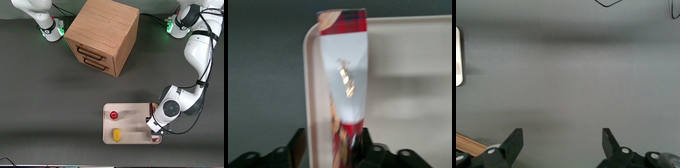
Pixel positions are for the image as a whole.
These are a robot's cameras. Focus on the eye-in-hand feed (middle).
[request] Judging by depth only, is the red cookie box near (345, 73) nearer to the viewer than the cream tray near (413, 65)? (Y/N)
[reply] Y.
[request] Find the distance between pixel (388, 42) and the camera. Report lengths in centimeters. Leave out the unit.
[reply] 20.3
[request] Distance of the red cookie box near (345, 73) relative to the cream tray near (413, 65) (centimeters)? Leave out the unit.
[reply] 12.7
[request] Let me know the depth of pixel (281, 92). Report lengths in centimeters. Leave out the unit.
[reply] 21.6
[request] Need depth of pixel (254, 44) from the camera. Report lengths in centimeters. Leave out the unit.
[reply] 21.2
[request] Checking: how far is pixel (329, 27) from my camera right now (centimeters)? Leave out the unit.
[reply] 12.1
